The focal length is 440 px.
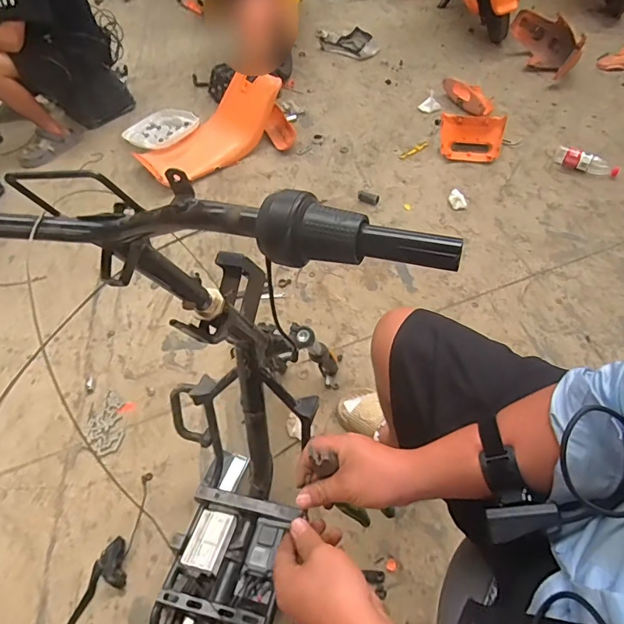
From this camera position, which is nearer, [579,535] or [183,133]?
[579,535]

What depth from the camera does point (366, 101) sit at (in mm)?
1978

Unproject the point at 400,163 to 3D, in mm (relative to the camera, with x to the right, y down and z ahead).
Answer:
(346, -578, 1656)

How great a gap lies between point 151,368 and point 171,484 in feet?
1.10

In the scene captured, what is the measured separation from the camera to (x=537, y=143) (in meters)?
1.65

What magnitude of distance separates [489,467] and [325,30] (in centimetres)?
262.2

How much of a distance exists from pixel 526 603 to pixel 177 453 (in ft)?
2.88

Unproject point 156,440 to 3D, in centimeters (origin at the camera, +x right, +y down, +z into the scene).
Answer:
(-37.1, 30.7, 116.6)

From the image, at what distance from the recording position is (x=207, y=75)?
2.28 meters

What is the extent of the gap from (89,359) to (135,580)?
1.978 feet

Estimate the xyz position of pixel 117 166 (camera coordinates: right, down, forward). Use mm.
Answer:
(-794, -610, 1897)

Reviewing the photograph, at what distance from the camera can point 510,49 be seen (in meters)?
2.10

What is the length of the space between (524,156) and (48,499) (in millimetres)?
1796

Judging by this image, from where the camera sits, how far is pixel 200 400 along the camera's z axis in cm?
89.3

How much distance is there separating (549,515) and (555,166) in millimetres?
1505

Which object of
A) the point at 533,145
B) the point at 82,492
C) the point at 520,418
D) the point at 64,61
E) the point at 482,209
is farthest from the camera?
the point at 64,61

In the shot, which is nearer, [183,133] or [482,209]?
[482,209]

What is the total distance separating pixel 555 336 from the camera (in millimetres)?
1137

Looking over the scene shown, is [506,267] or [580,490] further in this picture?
[506,267]

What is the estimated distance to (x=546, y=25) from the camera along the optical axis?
6.553 ft

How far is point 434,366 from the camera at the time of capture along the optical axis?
0.56 metres

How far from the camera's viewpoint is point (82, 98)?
1970mm

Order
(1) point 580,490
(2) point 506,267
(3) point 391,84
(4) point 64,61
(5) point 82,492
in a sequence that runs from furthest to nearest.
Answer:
1. (3) point 391,84
2. (4) point 64,61
3. (2) point 506,267
4. (5) point 82,492
5. (1) point 580,490
